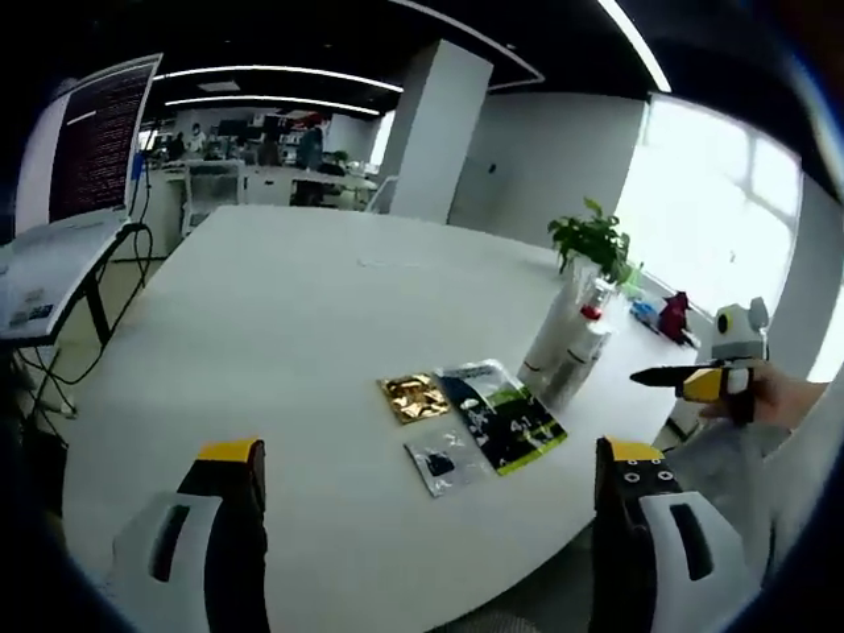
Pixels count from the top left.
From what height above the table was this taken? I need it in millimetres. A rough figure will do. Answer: 222
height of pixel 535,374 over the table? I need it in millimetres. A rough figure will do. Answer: 29
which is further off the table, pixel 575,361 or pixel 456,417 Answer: pixel 575,361
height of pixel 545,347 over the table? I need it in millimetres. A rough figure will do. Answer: 69
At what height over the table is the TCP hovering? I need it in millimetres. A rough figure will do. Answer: 120
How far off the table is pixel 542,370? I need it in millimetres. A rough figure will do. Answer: 37
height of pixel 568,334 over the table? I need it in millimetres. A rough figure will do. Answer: 96
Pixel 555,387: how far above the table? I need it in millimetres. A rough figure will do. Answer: 33
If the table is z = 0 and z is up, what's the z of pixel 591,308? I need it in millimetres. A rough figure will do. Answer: 133
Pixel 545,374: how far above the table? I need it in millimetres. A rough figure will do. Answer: 36
